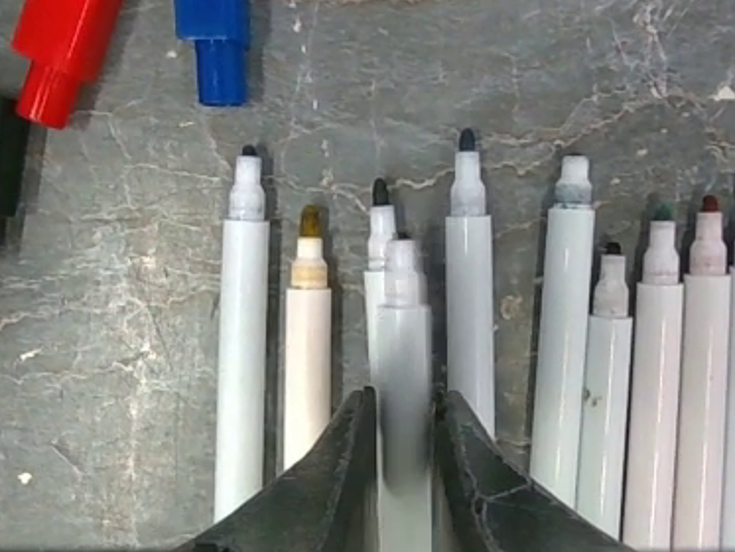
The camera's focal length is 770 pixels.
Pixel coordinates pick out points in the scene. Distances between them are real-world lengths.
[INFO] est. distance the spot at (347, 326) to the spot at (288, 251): 2cm.
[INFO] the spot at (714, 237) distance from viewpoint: 15cm.
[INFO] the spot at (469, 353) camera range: 15cm.
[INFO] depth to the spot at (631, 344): 15cm.
